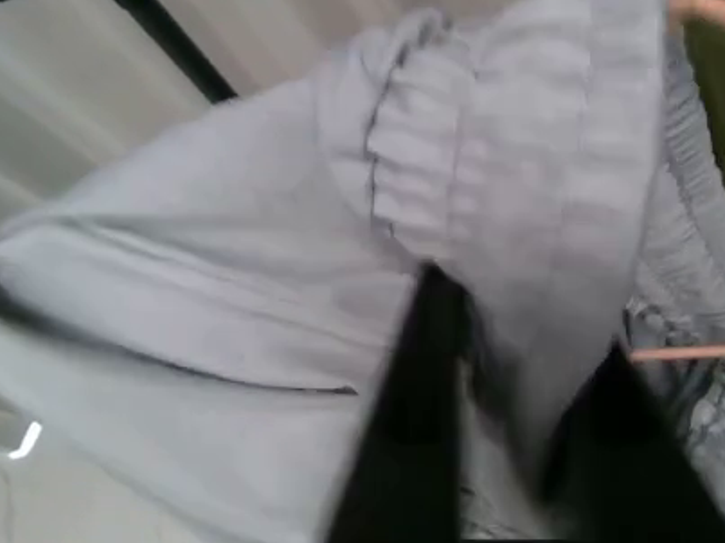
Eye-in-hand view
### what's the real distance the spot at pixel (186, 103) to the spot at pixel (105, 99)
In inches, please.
5.5

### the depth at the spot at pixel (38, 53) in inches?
41.5

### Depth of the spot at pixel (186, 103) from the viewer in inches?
46.0

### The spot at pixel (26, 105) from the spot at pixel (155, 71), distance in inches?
9.2

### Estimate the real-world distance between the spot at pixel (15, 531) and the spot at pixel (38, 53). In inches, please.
54.9

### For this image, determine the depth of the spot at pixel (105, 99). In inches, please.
45.0

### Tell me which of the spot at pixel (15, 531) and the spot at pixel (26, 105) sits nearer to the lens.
spot at pixel (26, 105)

